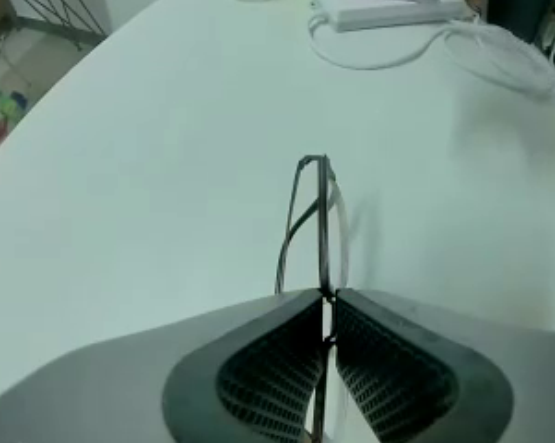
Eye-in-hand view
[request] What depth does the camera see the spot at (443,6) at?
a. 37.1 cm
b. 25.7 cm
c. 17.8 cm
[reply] b.
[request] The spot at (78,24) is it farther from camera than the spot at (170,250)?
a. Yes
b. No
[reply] a.
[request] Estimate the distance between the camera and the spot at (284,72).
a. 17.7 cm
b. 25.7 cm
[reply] b.
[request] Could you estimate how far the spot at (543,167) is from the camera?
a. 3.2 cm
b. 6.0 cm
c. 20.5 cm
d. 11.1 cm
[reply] c.
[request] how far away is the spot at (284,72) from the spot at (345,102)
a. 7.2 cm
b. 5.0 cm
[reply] a.
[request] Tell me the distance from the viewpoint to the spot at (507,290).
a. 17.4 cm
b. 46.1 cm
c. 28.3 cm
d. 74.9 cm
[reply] a.
